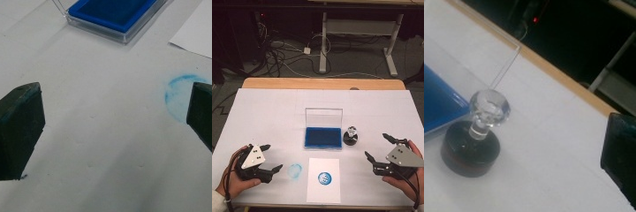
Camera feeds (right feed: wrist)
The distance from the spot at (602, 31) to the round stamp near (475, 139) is 1.7 m.
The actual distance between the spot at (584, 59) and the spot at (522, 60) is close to 1.5 m.
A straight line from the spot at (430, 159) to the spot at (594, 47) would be 1.8 m long.
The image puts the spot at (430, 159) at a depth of 0.2 m.
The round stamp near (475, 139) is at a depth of 0.2 m.
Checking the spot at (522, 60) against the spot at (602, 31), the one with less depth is the spot at (522, 60).
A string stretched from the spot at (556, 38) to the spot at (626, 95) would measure 0.7 m.
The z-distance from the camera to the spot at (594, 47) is 1.9 m.
